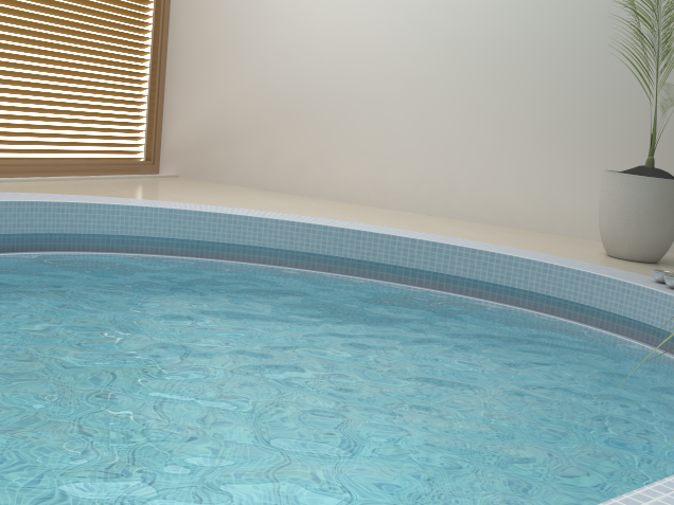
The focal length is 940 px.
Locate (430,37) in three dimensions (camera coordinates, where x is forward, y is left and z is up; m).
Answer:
(8.53, -0.85, 1.93)

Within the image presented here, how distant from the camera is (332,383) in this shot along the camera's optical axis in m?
3.85

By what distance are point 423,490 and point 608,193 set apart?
465 cm

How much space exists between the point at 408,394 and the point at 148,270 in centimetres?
259

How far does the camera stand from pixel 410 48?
28.3ft

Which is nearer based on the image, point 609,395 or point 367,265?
point 609,395

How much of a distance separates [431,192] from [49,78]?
349 centimetres

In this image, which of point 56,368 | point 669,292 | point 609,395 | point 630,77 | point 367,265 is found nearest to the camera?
point 56,368

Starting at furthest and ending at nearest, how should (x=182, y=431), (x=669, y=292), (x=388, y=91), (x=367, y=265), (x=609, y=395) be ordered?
(x=388, y=91)
(x=367, y=265)
(x=669, y=292)
(x=609, y=395)
(x=182, y=431)

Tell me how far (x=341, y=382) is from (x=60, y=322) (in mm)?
1402

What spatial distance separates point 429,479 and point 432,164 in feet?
19.5

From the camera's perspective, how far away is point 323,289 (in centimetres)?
589

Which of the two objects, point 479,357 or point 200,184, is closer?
point 479,357

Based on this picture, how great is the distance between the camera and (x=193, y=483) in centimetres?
271

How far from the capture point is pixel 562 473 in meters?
3.06

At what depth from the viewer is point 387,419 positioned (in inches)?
136

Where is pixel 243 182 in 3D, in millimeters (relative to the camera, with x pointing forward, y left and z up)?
(9408, 913, 682)

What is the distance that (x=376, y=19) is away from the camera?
8.72 metres

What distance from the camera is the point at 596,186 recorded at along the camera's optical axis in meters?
8.08

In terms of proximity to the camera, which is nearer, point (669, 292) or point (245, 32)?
point (669, 292)

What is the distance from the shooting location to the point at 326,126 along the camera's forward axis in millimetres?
9008

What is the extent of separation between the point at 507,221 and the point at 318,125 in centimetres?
204

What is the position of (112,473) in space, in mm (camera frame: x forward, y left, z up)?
(2733, 642, -638)
